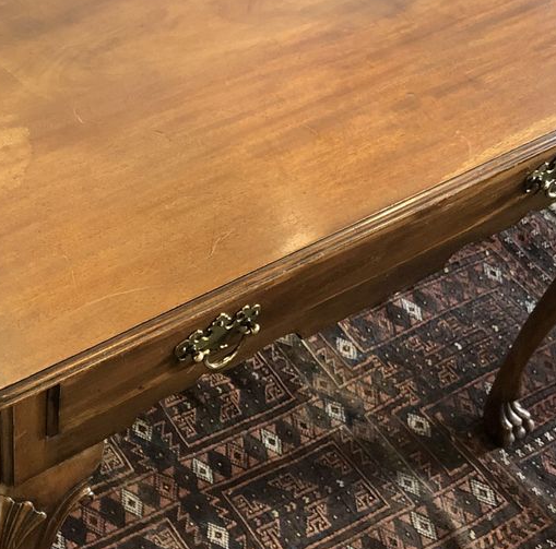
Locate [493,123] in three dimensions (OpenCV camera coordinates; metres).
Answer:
(0.20, -0.14, 1.06)

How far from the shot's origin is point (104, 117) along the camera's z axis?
39.6 inches

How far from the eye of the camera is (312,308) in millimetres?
1061

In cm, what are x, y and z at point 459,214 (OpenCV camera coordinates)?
(18, -6, 111)

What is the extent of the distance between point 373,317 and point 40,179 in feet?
3.05

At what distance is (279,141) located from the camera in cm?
101

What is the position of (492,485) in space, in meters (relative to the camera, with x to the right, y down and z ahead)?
(0.31, 0.30, 1.62)

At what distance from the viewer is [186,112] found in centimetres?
102

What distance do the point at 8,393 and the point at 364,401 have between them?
0.94 meters

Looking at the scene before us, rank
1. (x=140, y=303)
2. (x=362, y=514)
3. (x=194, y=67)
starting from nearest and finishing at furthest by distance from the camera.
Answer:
(x=140, y=303)
(x=194, y=67)
(x=362, y=514)

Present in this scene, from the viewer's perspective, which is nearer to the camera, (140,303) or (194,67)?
(140,303)

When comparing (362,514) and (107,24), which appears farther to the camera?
(362,514)

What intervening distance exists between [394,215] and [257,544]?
26.5 inches

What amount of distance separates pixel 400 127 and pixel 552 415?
82cm

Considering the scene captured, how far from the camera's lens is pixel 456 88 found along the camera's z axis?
1.09 m

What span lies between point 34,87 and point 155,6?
173 millimetres

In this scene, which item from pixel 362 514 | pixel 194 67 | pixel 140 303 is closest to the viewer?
pixel 140 303

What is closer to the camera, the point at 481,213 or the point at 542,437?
the point at 481,213

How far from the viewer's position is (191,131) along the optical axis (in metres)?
1.01

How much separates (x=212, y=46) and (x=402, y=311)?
815mm

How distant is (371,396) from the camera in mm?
1690

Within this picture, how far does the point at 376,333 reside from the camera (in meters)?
1.77

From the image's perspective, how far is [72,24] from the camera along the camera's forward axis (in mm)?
1078
